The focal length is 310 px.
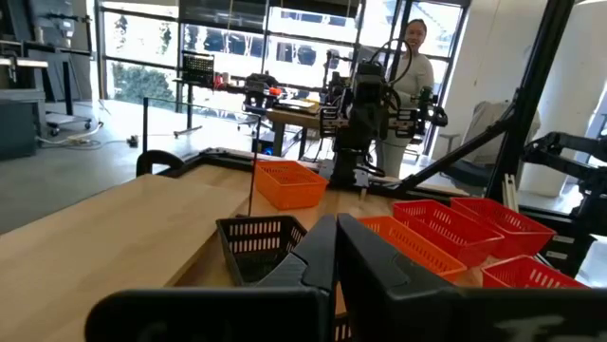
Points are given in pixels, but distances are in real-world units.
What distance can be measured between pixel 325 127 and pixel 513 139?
428mm

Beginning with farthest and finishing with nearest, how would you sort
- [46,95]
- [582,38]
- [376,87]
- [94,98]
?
[94,98] → [46,95] → [582,38] → [376,87]

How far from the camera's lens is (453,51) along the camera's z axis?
3.651 m

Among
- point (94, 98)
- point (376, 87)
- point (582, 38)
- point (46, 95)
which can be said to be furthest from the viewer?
point (94, 98)

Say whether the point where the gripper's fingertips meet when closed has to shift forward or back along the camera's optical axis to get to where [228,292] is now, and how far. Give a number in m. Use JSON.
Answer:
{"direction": "back", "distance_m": 0.074}

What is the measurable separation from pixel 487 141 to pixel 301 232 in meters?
0.537

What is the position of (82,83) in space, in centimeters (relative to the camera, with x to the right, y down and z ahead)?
(-266.3, -107.7, 360.5)

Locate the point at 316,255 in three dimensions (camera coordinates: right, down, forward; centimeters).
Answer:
(0.2, 1.9, 7.3)

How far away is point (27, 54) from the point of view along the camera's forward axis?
9.790 ft

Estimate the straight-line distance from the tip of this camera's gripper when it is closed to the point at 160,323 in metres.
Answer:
0.078

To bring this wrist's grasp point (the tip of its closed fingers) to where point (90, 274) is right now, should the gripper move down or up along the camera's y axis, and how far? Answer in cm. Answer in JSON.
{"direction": "down", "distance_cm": 7.6}

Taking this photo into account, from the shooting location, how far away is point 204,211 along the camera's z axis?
44.8 cm

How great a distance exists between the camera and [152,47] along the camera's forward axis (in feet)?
12.089

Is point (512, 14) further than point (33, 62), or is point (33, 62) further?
point (512, 14)

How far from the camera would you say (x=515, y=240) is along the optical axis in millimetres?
529

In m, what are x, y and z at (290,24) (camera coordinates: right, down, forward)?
(-0.185, -1.760, 3.600)

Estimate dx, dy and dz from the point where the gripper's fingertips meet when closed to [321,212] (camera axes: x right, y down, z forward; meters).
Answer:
(0.019, 0.058, 0.510)

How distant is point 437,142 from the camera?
11.903 feet

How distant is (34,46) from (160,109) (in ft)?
4.229

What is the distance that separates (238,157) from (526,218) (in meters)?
0.677

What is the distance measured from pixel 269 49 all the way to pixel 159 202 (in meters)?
3.565

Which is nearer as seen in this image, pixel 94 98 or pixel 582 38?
pixel 582 38

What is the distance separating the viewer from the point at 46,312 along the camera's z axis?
0.243 meters

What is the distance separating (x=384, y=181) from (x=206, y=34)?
3.539 metres

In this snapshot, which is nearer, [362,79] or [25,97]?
[362,79]

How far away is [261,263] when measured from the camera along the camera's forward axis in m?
0.420

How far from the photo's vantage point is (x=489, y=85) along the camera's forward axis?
143.52 inches
